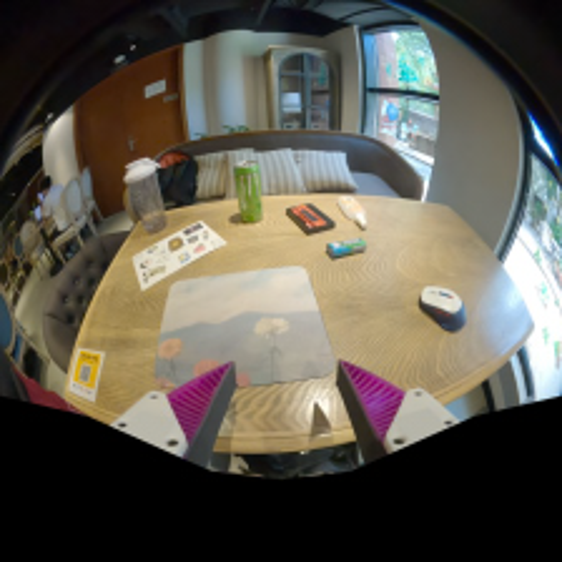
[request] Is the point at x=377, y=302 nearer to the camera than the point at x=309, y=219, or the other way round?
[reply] the point at x=377, y=302
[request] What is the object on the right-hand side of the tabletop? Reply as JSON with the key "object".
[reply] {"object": "computer mouse"}
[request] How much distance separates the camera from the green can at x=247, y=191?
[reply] roughly 47.5 cm
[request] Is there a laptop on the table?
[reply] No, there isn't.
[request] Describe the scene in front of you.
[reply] You are facing a wooden table with a flower-patterned mat, a green can, a clear bottle with a white lid, a computer mouse and a few other small items on it. Behind the table is a curved sofa with striped cushions, with a tall cabinet against the wall and large windows on the right. Your two gripper fingers, with purple inner faces, are visible at the bottom of the view.
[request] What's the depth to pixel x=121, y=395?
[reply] roughly 22.9 cm
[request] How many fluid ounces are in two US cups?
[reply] Two US cups equal 16 US fluid ounces.
